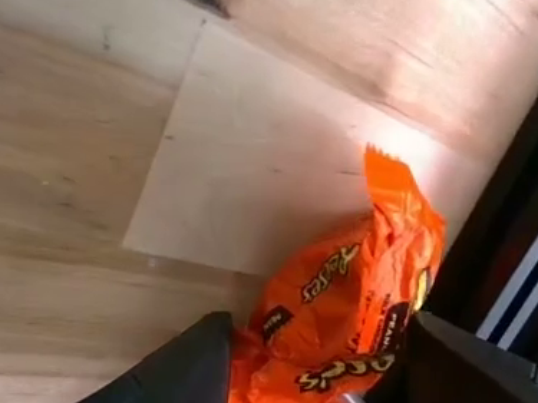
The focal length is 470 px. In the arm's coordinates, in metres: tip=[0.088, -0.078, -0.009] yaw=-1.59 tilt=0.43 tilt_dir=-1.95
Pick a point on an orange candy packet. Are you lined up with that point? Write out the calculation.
Orange candy packet: at (316, 344)
Going straight down, the gripper lands at: (323, 329)
Error right in the picture: about -0.007 m
Error up in the picture: about 0.005 m, after correcting for the viewing angle (in raw pixels, the point is below the landing spot)
Picture right, in the arm's axes = (cos(yaw), sin(yaw)) = (cos(-1.59), sin(-1.59)) = (-0.019, -1.000)
Picture up, in the arm's axes = (-sin(yaw), cos(yaw)) = (1.000, -0.019)
Move = error right * picture right + error up * picture up = -0.007 * (-0.019, -1.000) + 0.005 * (1.000, -0.019) = (0.005, 0.007) m
New position = tip + move = (0.088, -0.078) + (0.005, 0.007) = (0.093, -0.071) m
Distance to move = sqrt(0.005^2 + 0.007^2) = 0.009 m
Lined up (within 0.02 m)? 0.009 < 0.02, so yes
